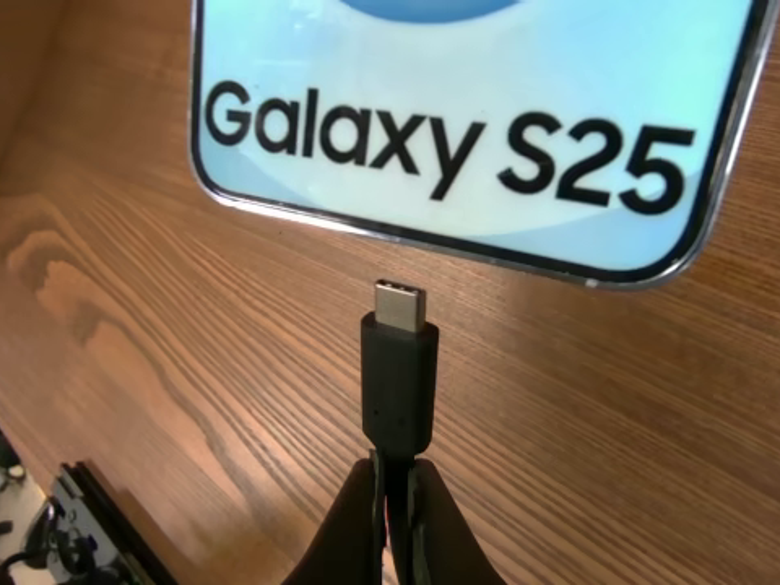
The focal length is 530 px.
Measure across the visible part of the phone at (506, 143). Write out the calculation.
Actual size ≈ 7.1 cm
Edge pixels: (190, 143), (736, 143)
Size in pixels = 736 − 190 = 546 px
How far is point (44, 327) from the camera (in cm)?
55.5
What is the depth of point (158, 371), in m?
0.45
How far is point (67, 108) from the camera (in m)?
0.61
